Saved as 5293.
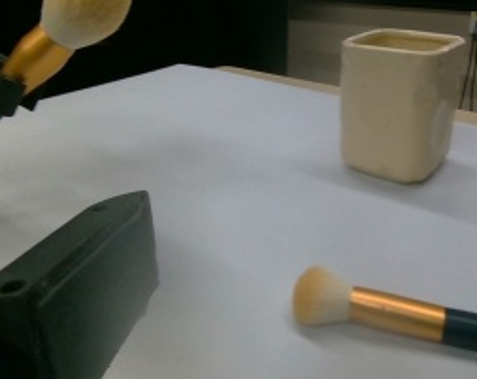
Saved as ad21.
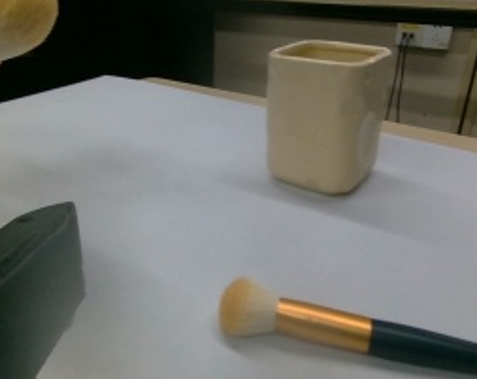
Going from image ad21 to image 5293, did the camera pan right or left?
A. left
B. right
A
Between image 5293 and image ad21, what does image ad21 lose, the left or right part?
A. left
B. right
A
